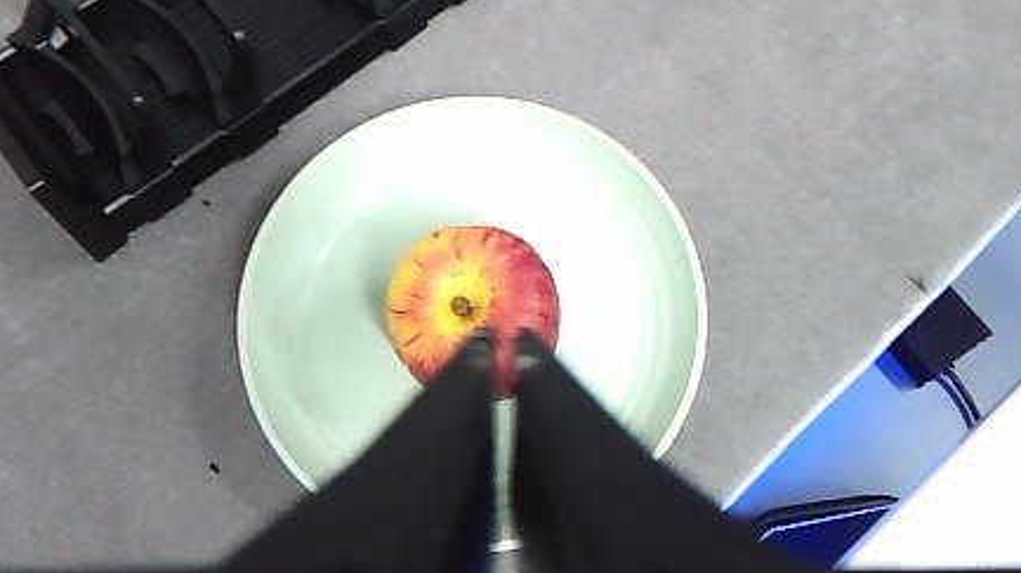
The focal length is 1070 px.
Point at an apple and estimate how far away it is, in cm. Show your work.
Location: (472, 277)
Edges: (387, 311), (557, 311)
Size in pixels = 557 - 387 = 170 px
Real size ≈ 7.2 cm
Depth = focal length * real size / size in pixels = 1070 * 7.2 / 170 = 45.3 cm
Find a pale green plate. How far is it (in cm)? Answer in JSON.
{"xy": [519, 168], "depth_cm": 50.0}
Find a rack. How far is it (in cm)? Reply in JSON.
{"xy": [74, 76], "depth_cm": 50.3}
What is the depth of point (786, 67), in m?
0.536
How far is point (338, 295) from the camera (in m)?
0.481
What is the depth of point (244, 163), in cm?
51.5
